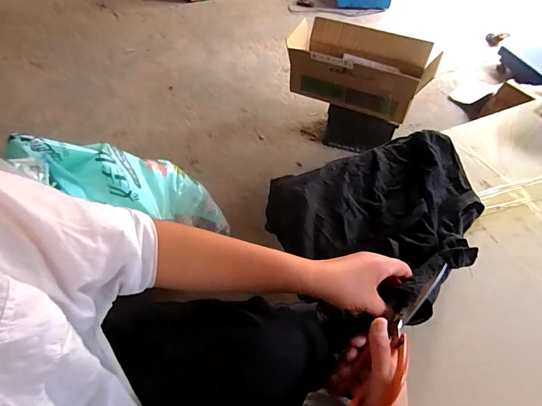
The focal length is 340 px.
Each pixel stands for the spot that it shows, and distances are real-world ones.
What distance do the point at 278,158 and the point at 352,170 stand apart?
2.024 feet

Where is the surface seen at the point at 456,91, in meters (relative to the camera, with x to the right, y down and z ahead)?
(0.738, -0.446, 1.362)

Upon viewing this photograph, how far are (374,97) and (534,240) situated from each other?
2.001 feet

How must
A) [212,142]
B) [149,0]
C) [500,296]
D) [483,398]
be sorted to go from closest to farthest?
[483,398] → [500,296] → [212,142] → [149,0]

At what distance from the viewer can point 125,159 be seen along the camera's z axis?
767 mm

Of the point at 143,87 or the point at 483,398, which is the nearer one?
the point at 483,398

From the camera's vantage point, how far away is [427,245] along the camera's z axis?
0.482m

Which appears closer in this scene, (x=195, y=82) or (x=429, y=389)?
(x=429, y=389)

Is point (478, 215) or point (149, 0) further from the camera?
point (149, 0)

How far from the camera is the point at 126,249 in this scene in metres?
0.329

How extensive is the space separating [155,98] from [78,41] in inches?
22.58

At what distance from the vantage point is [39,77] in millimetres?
1474

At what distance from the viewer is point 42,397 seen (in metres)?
0.233

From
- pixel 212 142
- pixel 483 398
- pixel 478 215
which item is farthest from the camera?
pixel 212 142

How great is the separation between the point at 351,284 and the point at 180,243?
0.637 feet

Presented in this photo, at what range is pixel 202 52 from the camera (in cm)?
153.6

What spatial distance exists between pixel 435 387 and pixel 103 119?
1.385 metres

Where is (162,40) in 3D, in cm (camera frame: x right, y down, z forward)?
(-50.0, -74.9, 158.5)

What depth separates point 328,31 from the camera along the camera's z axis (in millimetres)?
1092

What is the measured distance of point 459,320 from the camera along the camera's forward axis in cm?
47.7

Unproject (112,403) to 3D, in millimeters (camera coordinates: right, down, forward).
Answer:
(-167, 212, 361)

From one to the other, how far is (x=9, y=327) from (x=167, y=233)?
0.182 metres

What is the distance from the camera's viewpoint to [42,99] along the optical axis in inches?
54.98
